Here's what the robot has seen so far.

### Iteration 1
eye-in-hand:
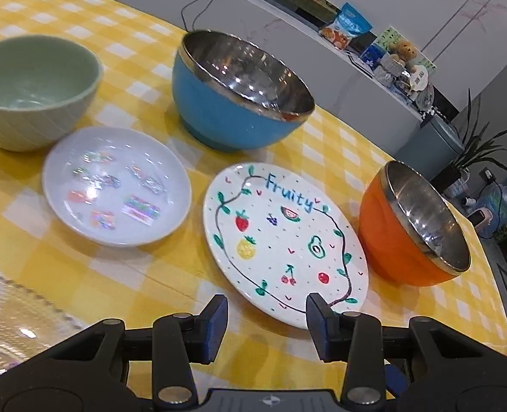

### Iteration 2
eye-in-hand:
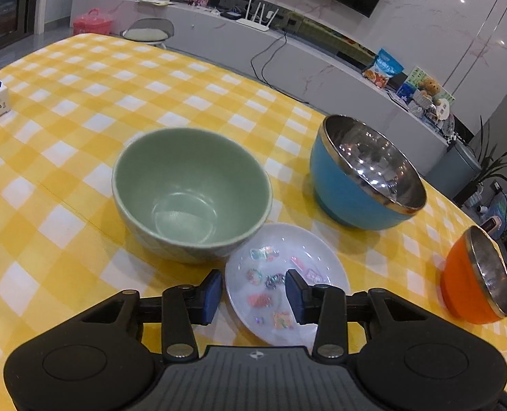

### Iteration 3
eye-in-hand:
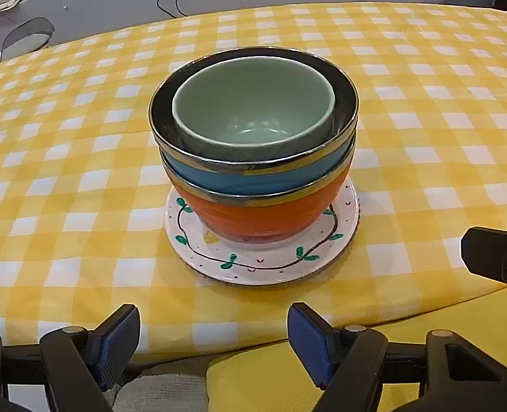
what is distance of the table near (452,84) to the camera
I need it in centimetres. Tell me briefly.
42.6 cm, roughly.
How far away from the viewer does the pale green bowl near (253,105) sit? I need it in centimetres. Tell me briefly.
It's roughly 23.3 cm from the lens.
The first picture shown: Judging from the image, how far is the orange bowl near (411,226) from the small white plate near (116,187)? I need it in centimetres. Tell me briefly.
My estimate is 20.5 cm.
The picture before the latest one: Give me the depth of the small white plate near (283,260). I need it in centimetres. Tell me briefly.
The camera is 18.2 cm from the small white plate near (283,260).
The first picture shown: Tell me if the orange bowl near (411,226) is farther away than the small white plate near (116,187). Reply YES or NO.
YES
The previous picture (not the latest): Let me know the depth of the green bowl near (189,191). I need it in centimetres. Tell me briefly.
The depth is 18.2 cm.
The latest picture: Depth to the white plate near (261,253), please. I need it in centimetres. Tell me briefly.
Close to 26.2 cm.
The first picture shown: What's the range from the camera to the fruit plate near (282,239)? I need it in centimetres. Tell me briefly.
I'd estimate 22.9 cm.
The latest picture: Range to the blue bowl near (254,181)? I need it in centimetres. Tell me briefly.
I'd estimate 19.8 cm.
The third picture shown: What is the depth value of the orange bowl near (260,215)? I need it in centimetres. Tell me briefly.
Roughly 21.6 cm.
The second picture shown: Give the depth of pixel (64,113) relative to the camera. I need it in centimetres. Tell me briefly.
About 20.4 cm.
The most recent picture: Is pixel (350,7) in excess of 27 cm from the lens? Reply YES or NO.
YES
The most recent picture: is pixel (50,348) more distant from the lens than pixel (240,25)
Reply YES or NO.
NO
